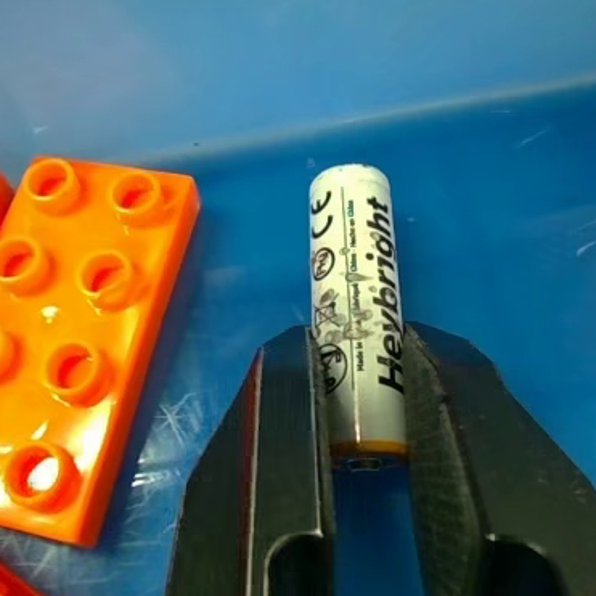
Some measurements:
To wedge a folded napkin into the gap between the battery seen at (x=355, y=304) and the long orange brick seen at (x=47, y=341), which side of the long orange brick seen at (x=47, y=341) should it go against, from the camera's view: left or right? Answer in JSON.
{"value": "right"}

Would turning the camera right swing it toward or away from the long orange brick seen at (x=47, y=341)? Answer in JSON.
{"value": "away from"}

